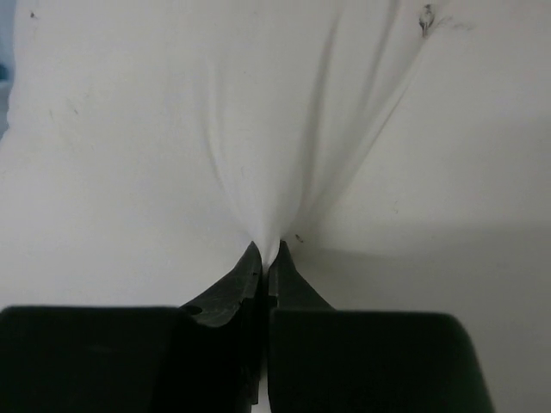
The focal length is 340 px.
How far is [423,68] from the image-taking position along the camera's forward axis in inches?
5.54

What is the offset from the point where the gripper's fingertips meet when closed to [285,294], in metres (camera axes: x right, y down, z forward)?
(0.006, 0.004, -0.063)

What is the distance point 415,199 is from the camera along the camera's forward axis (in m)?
0.139

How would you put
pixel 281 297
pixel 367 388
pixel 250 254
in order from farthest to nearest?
pixel 250 254 > pixel 281 297 > pixel 367 388

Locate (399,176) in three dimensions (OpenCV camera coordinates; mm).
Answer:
(49, -11, 141)

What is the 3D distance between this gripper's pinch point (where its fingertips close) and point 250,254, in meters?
0.029

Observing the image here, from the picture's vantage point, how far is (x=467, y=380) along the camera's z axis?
3.0 cm

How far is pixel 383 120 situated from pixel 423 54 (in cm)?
3.1

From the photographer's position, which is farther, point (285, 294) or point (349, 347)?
point (285, 294)

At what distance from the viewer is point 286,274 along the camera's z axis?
0.102 meters

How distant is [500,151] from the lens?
5.24 inches

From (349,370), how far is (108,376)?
0.021 metres

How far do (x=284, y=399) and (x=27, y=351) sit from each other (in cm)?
2.4

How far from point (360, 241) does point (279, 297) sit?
72mm

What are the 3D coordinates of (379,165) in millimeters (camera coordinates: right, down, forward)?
(41, -16, 145)

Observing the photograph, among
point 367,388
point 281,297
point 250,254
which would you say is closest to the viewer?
point 367,388

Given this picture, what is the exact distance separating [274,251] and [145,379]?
9.8 cm

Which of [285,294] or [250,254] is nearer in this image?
[285,294]

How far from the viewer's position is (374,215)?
144mm

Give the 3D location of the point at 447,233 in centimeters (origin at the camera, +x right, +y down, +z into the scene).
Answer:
(6.7, 1.2, 13.8)

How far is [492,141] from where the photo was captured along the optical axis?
134mm

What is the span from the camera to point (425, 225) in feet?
0.457

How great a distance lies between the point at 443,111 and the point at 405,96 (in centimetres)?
1.7

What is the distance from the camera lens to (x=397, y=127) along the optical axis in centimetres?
14.3

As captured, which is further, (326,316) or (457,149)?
(457,149)

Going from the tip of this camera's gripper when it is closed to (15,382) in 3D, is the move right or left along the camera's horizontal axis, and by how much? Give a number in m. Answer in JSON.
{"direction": "left", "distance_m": 0.018}
